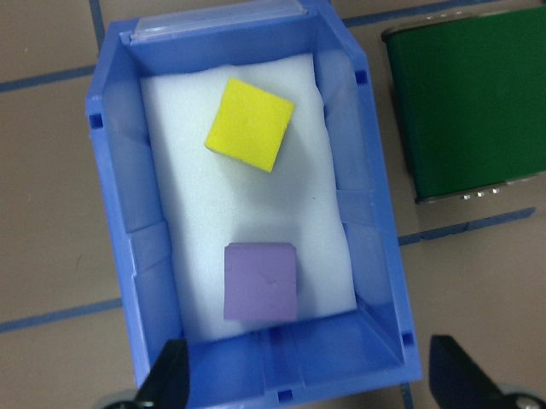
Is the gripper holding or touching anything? No, the gripper doesn't appear to be holding or touching anything.
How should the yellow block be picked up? Grip two opposite sides gently from above.
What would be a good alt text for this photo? A blue plastic bin on a tiled surface, with a yellow block and a purple block on white padding inside, next to a dark green object.
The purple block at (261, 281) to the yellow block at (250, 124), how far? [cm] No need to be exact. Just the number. 13
